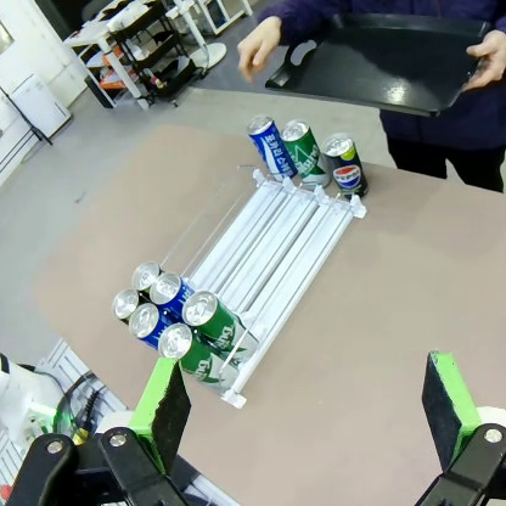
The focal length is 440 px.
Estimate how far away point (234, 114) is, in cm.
259.8
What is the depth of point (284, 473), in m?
0.525
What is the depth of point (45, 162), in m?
3.198
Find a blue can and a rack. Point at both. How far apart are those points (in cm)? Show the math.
Blue can: at (263, 131), depth ≈ 76.0 cm
Rack: at (271, 241), depth ≈ 76.2 cm
Offset in the image plane ≈ 19.1 cm
Depth offset = 76.2 − 76.0 = 0.2 cm
Distance = √(offset in the image plane² + depth offset²) = √(19.1² + 0.2²) = 19.1 cm
